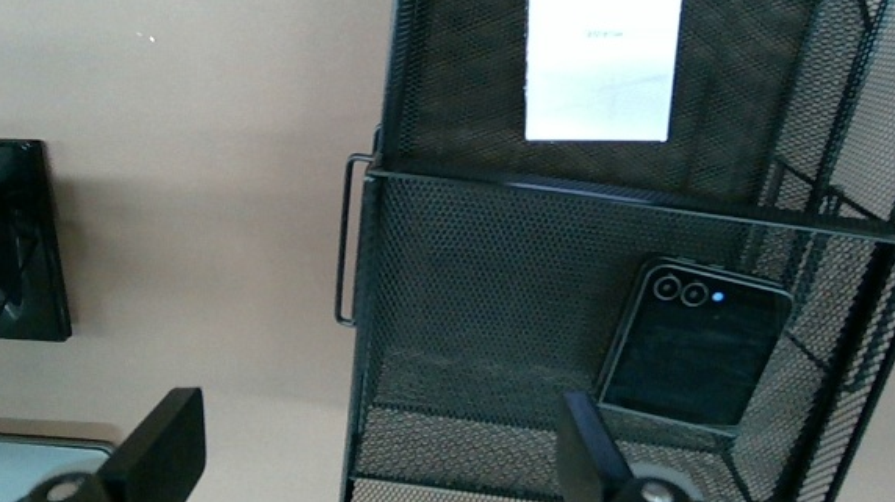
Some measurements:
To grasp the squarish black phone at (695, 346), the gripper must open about 71 mm.
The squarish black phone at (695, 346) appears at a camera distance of 290 mm.
